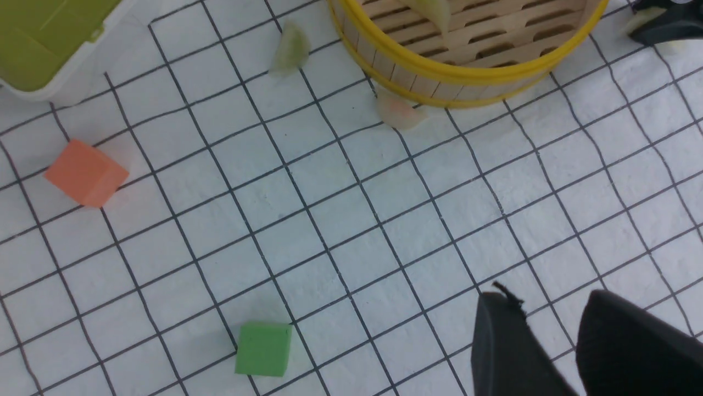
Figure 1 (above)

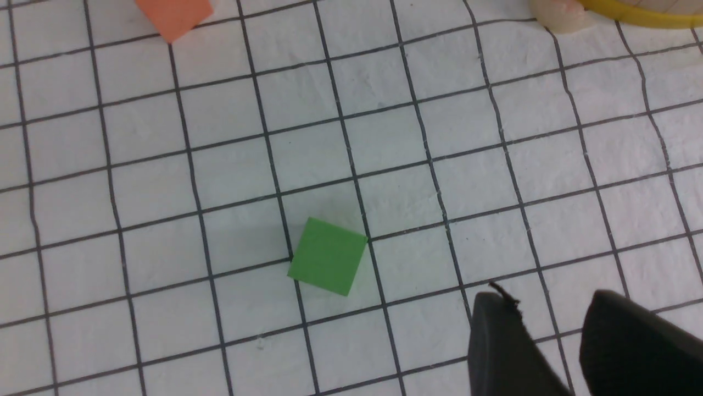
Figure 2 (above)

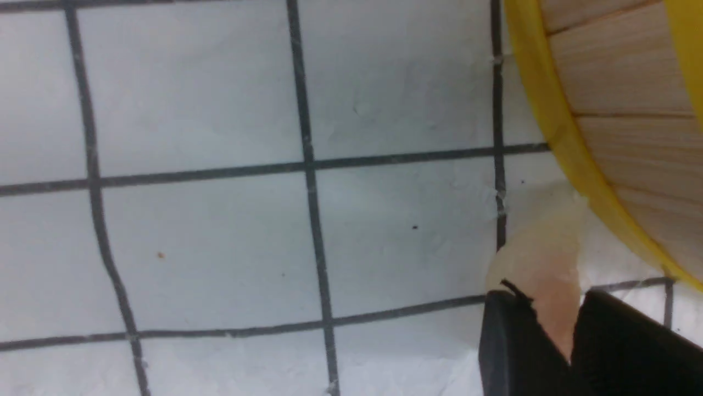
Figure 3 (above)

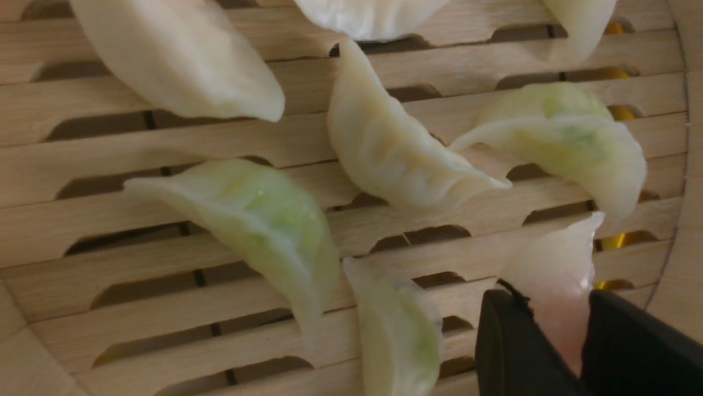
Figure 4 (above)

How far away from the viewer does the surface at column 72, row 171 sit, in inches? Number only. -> 4.9
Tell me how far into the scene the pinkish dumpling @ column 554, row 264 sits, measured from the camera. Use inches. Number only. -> 4.1
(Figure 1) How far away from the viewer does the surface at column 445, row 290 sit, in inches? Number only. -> 15.9
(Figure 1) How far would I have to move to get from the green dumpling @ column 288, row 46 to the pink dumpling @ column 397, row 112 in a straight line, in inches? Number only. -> 4.2
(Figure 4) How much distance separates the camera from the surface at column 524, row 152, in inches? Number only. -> 5.8
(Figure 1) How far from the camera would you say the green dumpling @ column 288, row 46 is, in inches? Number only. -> 16.5
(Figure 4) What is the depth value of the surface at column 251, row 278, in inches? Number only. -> 5.5
